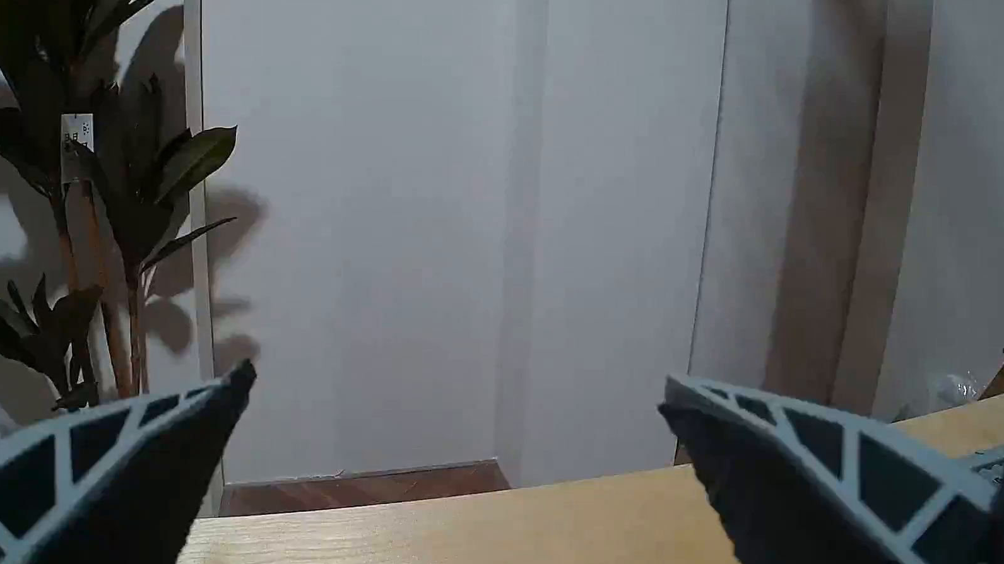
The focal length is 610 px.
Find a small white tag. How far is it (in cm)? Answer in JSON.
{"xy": [76, 123], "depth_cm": 106.6}
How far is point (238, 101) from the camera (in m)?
1.48
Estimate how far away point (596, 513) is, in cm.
50.9
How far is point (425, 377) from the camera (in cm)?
174.9
